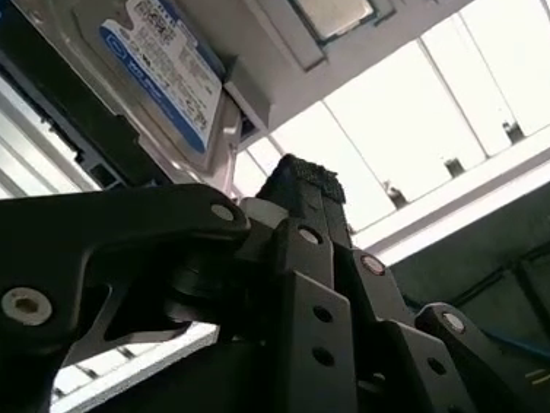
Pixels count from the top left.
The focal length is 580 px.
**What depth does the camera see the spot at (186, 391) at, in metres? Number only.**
0.075

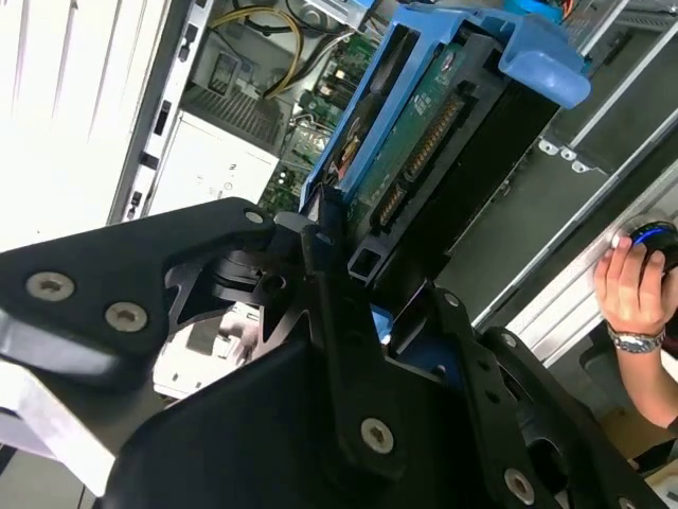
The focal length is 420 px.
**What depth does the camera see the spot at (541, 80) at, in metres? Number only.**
0.092

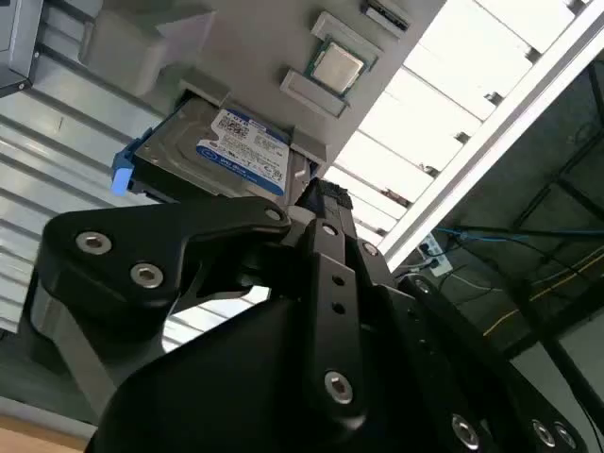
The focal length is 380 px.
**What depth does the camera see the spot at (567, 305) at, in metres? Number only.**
1.441

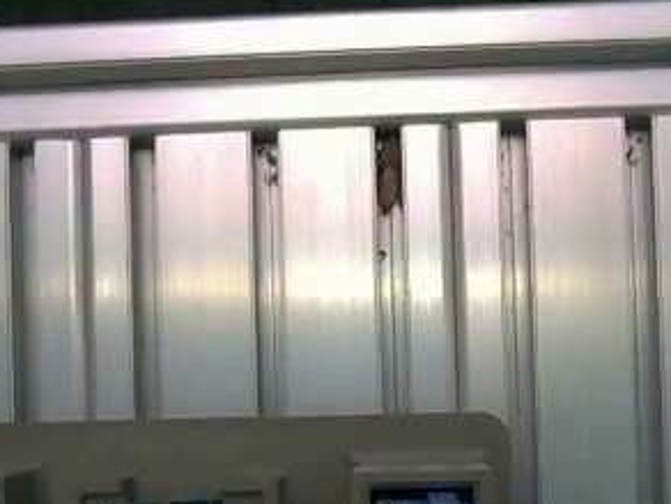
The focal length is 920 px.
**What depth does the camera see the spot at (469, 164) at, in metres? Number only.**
0.298

